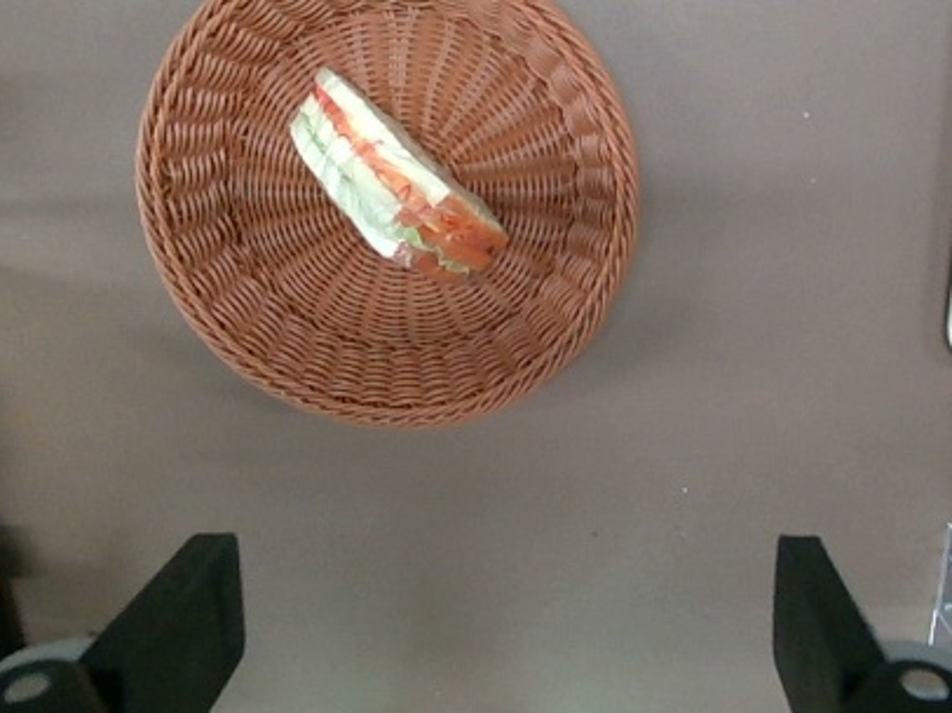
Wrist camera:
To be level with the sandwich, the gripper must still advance 32.9 centimetres.
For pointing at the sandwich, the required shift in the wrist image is up.
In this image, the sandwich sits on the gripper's left.
